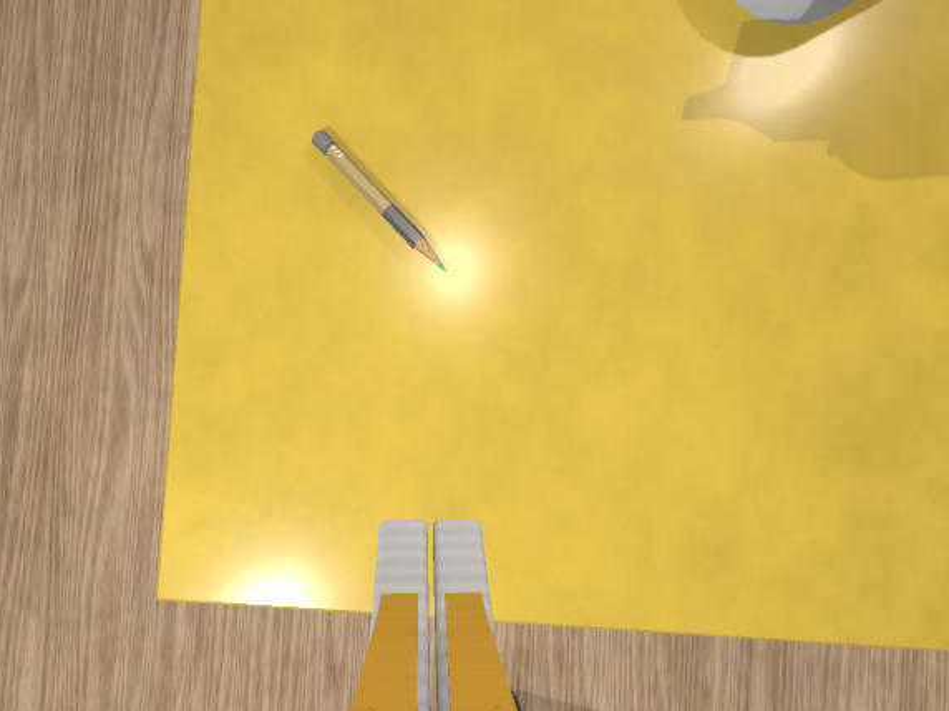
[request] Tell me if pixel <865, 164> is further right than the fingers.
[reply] yep
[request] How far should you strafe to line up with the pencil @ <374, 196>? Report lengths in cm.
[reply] About 2.9cm to the left, I think.
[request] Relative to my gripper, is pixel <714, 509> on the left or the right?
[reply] Right, I think.
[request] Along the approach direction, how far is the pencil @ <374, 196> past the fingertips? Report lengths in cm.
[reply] 27.6cm or so.
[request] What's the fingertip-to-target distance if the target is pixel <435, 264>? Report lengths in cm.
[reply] It's 26.1cm.
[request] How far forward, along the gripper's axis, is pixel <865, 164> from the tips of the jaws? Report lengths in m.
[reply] Pixel <865, 164> is 0.293m ahead.
